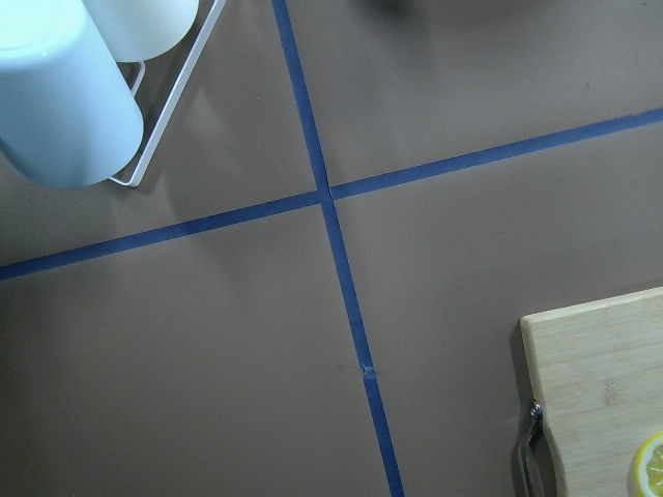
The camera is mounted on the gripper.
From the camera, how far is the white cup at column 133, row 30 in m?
0.245 m
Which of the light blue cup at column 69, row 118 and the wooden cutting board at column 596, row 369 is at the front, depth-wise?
the light blue cup
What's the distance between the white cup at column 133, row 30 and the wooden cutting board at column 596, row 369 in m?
0.367 m
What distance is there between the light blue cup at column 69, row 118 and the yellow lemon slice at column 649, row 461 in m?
0.430 m
